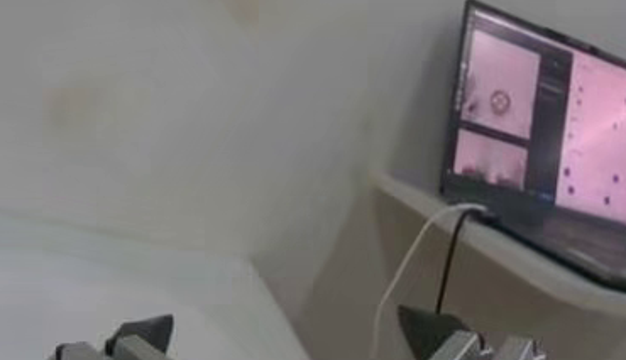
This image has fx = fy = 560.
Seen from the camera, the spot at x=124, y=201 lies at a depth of 669mm.
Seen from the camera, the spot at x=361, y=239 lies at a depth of 814mm.
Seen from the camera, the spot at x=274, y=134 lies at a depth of 728mm.
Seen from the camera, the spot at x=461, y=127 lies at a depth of 729mm.
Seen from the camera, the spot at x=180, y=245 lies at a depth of 703mm.
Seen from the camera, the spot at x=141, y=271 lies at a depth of 592mm.
